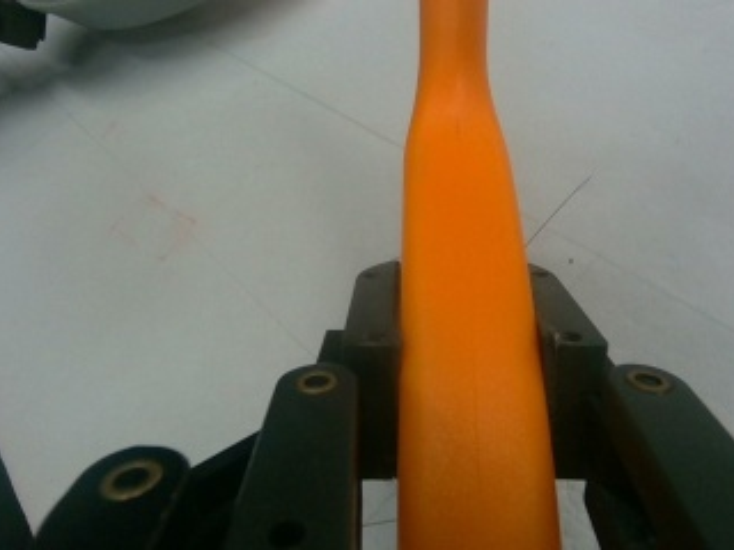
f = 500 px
1. camera to pixel 519,40 distance pls
A rough figure will do. Tell me briefly.
Roughly 0.24 meters.
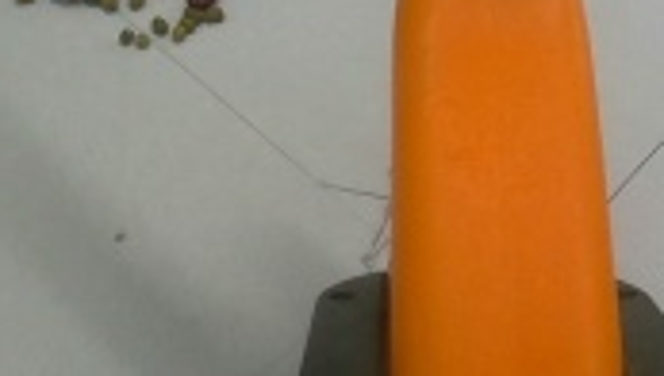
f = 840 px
2. camera to pixel 247,366 distance pls
A rough figure will do. Tell me briefly.
Roughly 0.19 meters.
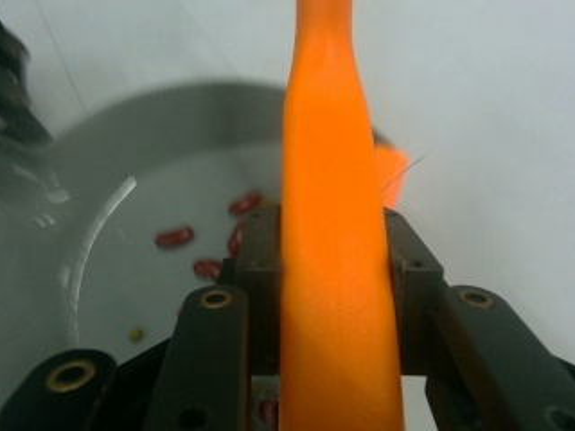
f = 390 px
3. camera to pixel 534,184 distance pls
A rough figure will do. Tell me briefly.
Roughly 0.18 meters.
